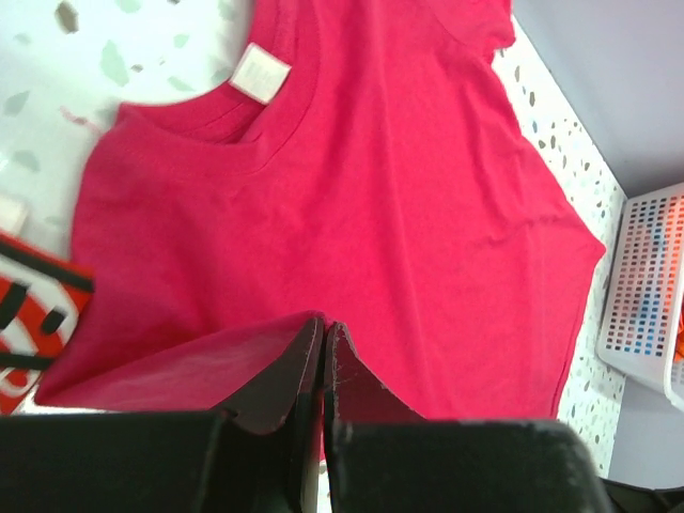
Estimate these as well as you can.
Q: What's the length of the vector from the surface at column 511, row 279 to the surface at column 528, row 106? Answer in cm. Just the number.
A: 20.5
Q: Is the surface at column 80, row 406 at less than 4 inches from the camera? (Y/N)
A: N.
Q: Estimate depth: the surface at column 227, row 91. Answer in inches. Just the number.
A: 9.7
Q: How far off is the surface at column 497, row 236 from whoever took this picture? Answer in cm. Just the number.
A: 44.7
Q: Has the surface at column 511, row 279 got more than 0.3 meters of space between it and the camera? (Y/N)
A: Y.
